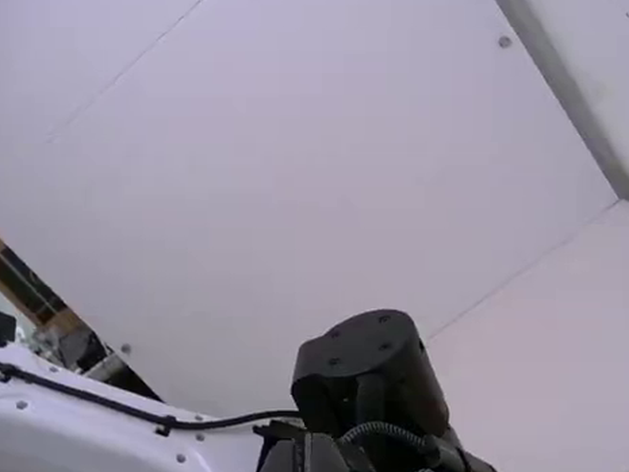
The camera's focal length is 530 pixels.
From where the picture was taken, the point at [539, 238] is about 83 centimeters away.
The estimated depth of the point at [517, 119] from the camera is 79 centimeters.
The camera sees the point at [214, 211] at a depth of 79 centimeters.
